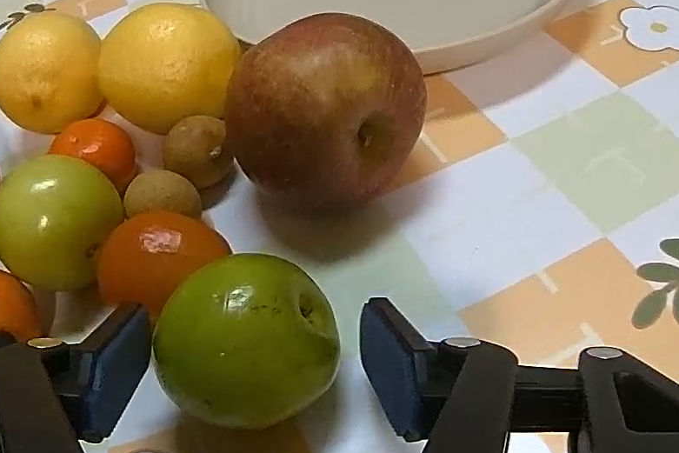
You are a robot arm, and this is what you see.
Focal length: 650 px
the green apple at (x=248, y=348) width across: 42mm
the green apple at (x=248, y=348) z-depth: 134mm
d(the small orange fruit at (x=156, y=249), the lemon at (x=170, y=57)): 88mm
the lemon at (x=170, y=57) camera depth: 249mm
